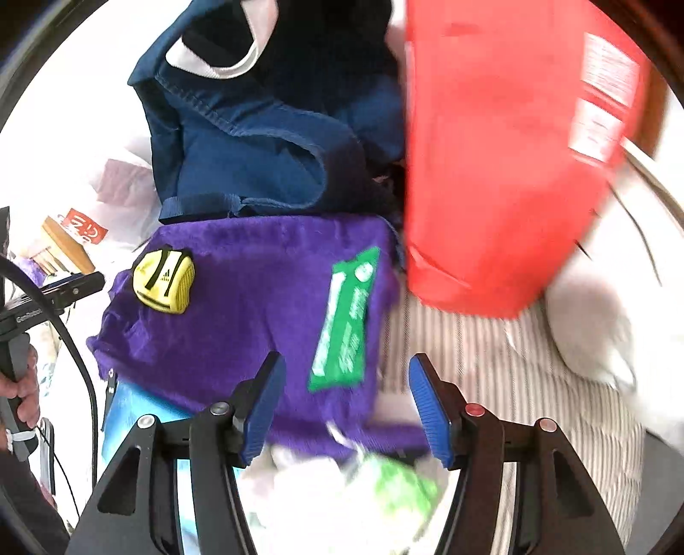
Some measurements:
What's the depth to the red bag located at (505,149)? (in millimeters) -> 94 millimeters
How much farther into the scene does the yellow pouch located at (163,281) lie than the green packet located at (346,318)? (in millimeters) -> 59 millimeters
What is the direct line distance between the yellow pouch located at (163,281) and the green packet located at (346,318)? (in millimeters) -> 236 millimeters
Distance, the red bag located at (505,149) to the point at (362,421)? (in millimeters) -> 168 millimeters
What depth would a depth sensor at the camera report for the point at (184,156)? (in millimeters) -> 311 millimeters
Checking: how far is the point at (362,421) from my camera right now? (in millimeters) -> 147 millimeters
